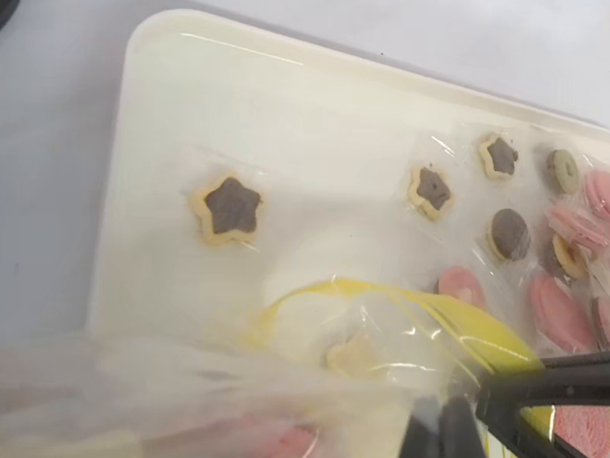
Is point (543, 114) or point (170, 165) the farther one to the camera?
point (543, 114)

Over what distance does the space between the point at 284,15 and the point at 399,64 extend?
2.98 inches

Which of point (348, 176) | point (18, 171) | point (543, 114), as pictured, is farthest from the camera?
point (543, 114)

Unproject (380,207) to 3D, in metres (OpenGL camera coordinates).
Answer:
(0.040, 0.011, -0.273)

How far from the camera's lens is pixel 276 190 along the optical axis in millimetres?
254

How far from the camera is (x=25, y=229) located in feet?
0.714

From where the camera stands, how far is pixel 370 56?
1.010 ft

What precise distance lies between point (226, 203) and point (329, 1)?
0.465ft

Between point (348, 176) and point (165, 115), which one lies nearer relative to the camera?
point (165, 115)

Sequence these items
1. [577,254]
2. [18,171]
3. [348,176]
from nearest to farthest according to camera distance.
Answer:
[18,171] → [348,176] → [577,254]

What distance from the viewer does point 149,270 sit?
0.225 metres

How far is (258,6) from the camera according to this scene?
0.286 meters

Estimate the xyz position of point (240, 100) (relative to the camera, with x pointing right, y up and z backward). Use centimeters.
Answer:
(-2.8, 5.7, -25.6)

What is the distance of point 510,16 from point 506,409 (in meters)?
0.317

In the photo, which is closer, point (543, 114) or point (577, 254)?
point (577, 254)

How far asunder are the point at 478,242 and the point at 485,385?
118 mm

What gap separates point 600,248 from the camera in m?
0.313

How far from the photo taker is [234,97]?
256mm

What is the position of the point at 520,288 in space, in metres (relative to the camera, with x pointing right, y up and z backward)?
(0.124, -0.034, -0.289)

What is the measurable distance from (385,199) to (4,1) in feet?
0.580

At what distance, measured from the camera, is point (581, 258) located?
30.9 cm

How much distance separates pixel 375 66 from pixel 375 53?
40 mm

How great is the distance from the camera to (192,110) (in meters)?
0.246
